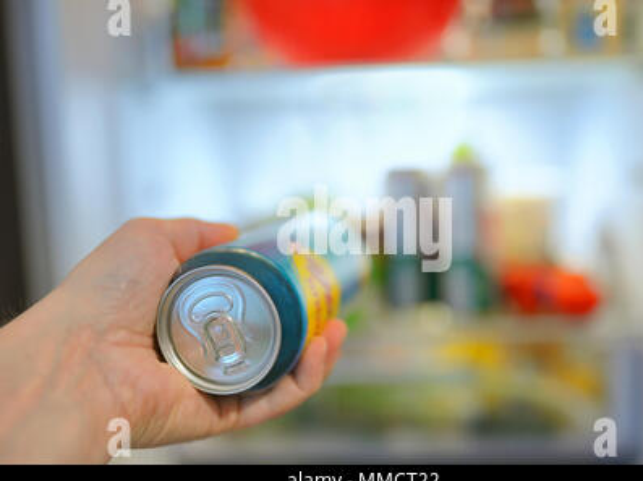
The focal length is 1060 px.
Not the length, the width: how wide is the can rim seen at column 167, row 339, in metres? I'd estimate 0.05 metres.
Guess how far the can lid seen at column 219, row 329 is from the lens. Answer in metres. Somewhere near 0.44 metres.
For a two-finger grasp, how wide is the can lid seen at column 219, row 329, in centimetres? Maybe 5 centimetres.
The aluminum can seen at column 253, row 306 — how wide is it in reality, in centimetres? I'd put it at 6 centimetres.
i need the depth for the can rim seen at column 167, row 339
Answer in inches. That's 17 inches.
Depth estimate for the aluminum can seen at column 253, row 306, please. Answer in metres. The aluminum can seen at column 253, row 306 sits about 0.44 metres away.
